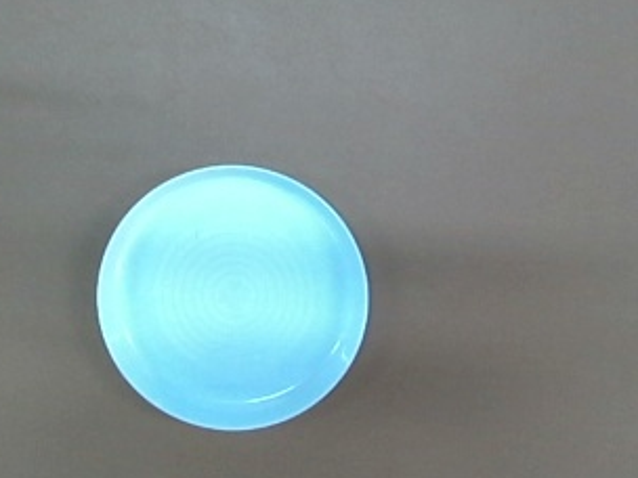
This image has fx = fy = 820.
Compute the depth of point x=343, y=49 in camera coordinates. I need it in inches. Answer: 21.7in.
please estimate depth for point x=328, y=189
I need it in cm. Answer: 56.5cm.
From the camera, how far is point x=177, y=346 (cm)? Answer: 57.5cm.
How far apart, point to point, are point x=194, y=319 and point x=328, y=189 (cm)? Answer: 13.1cm.
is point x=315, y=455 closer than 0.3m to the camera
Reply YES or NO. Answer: NO.
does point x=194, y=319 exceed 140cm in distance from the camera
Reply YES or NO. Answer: NO.
